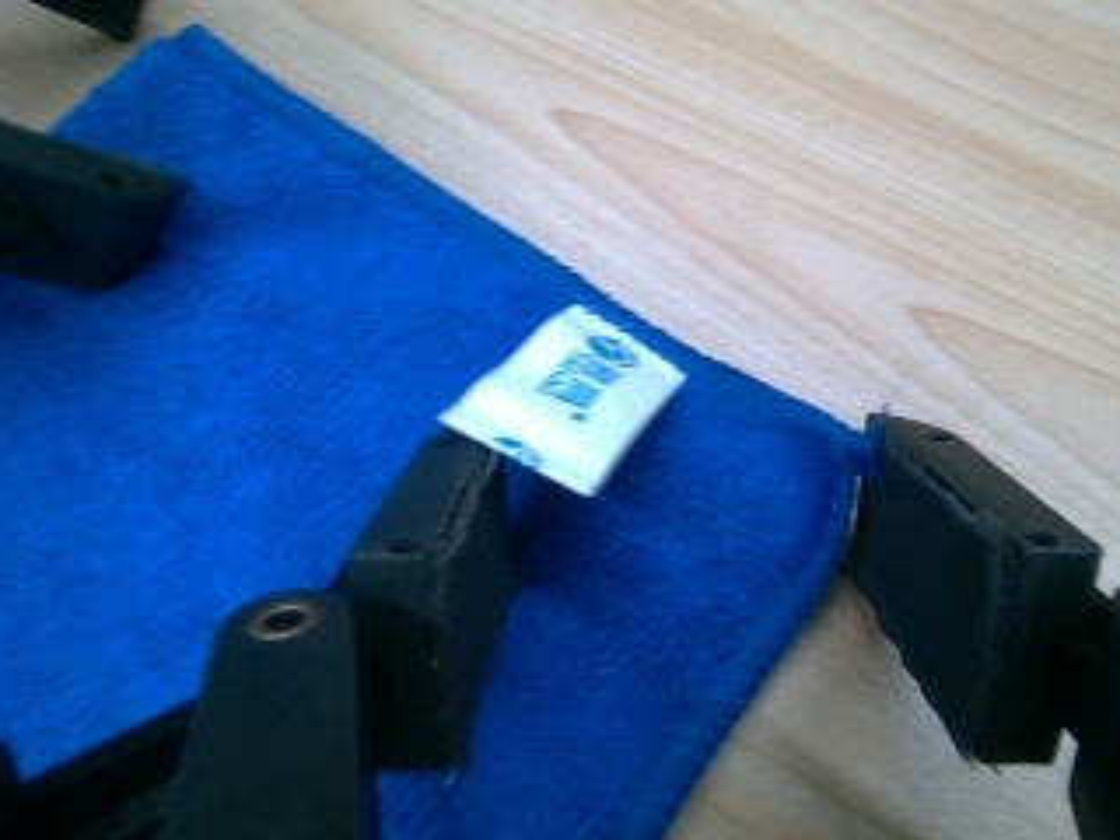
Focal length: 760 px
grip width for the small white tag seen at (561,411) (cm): 1.7
